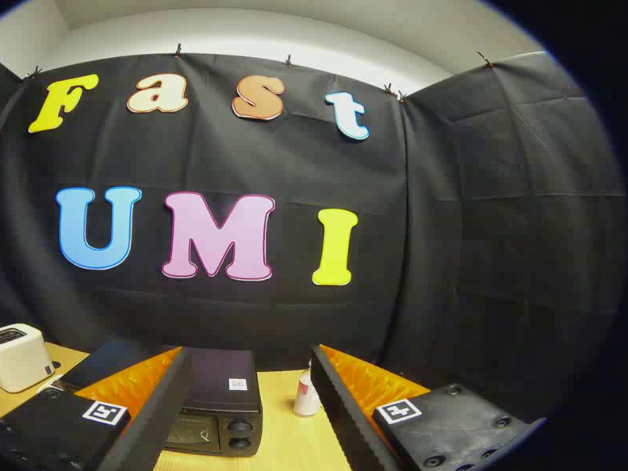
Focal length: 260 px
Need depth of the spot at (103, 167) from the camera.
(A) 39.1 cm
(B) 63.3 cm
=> (B)
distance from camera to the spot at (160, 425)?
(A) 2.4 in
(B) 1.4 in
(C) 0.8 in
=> (A)
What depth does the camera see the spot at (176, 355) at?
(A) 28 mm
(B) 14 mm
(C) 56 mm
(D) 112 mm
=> (D)
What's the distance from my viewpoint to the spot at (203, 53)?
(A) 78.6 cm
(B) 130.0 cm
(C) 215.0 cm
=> (A)
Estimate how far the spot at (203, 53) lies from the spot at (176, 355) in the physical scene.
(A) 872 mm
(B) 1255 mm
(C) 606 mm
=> (B)
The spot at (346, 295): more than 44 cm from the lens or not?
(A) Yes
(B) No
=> (A)
